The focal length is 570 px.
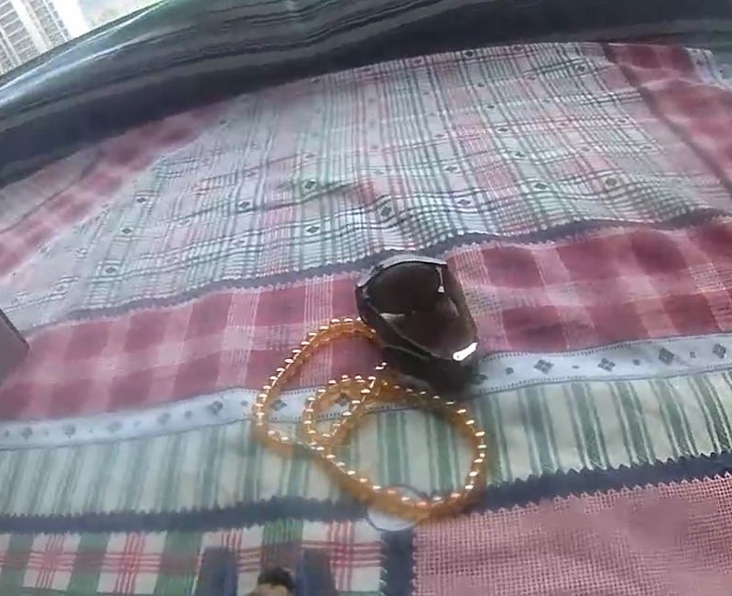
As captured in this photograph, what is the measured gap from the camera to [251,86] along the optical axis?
0.603m

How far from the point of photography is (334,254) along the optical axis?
36.5 cm

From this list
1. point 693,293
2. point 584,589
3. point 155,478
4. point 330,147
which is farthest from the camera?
point 330,147

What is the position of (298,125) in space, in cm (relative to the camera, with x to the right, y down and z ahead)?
(-5.9, -16.6, 52.9)

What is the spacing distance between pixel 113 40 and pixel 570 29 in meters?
0.522

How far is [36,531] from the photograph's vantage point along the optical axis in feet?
0.799

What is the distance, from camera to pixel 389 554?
0.673 feet

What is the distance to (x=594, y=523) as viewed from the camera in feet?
0.651

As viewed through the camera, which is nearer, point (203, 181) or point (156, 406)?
point (156, 406)

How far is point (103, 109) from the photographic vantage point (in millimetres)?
615

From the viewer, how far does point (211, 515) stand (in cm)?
23.5

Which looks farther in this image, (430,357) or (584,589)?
(430,357)

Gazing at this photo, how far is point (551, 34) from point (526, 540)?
550mm

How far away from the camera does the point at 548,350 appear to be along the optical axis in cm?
27.0

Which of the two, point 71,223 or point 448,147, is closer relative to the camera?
point 448,147

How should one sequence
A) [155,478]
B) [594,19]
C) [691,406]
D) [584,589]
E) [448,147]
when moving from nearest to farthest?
[584,589] → [691,406] → [155,478] → [448,147] → [594,19]

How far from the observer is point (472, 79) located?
0.538 meters

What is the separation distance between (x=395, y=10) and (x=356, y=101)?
0.424ft

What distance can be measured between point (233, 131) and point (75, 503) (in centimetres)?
40.9

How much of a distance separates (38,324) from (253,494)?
0.258 m

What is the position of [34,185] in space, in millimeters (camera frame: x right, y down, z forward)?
(-394, -156, 610)

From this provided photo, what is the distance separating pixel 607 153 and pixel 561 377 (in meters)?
0.223

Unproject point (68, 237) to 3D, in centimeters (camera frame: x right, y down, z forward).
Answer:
(-27.4, -6.7, 48.5)
